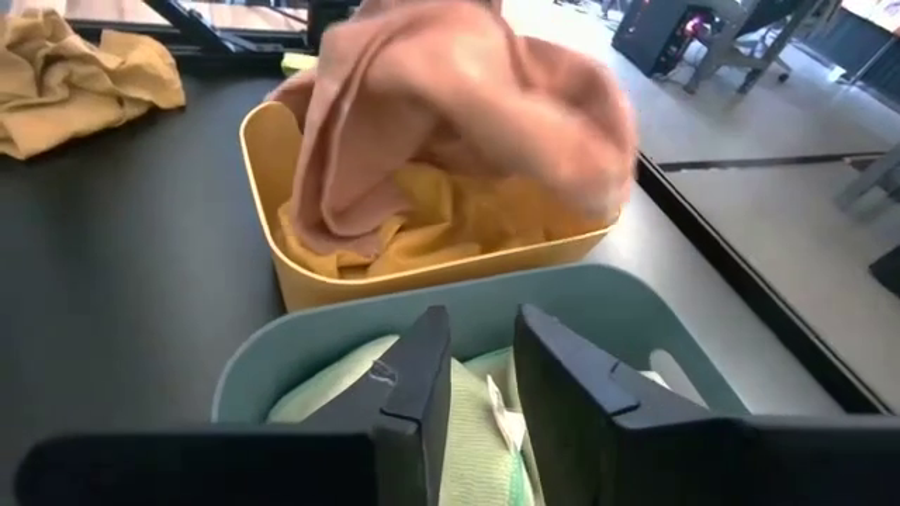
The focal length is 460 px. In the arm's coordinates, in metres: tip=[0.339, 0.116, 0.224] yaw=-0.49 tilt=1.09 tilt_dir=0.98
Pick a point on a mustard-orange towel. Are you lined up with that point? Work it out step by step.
Mustard-orange towel: at (471, 211)
Where the gripper would land if it went straight down: below the image
Offset right in the image ≈ 0.038 m
Offset up in the image ≈ 0.209 m
Image right, in the arm's axes = (cos(yaw), sin(yaw)) = (cos(-0.49), sin(-0.49)) = (0.882, -0.471)
Image up, in the arm's axes = (-sin(yaw), cos(yaw)) = (0.471, 0.882)
Move = offset right × image right + offset up × image up = 0.038 × (0.882, -0.471) + 0.209 × (0.471, 0.882) = (0.132, 0.166) m
New position = tip + move = (0.339, 0.116) + (0.132, 0.166) = (0.471, 0.282) m
Distance to move = √(0.132² + 0.166²) = 0.212 m
Lined up (within 0.02 m)? 0.212 ≥ 0.02, so no
